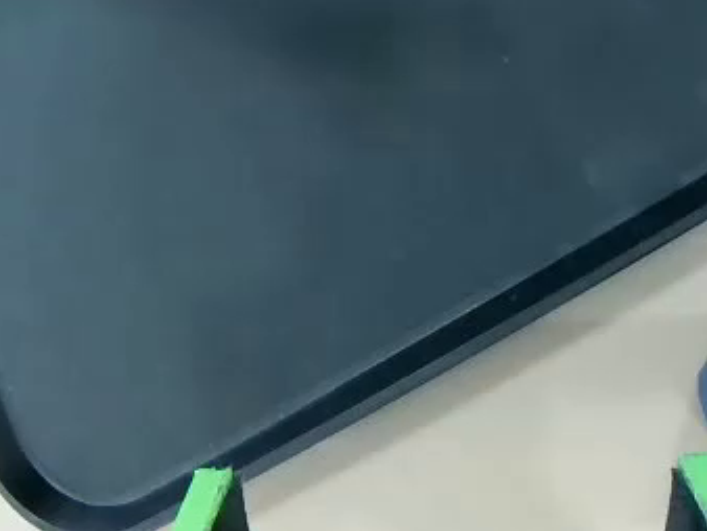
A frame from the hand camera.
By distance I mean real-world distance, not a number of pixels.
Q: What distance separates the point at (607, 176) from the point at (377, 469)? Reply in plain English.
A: Somewhere around 0.127 metres.
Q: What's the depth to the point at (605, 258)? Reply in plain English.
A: Around 0.231 metres.
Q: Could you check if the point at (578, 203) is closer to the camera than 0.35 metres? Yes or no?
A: yes
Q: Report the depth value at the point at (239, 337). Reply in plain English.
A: 0.268 metres, roughly.
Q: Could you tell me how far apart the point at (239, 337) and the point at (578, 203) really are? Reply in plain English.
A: Roughly 0.127 metres.
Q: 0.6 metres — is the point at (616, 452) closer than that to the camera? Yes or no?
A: yes
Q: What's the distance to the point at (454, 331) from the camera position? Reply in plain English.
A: Somewhere near 0.245 metres.
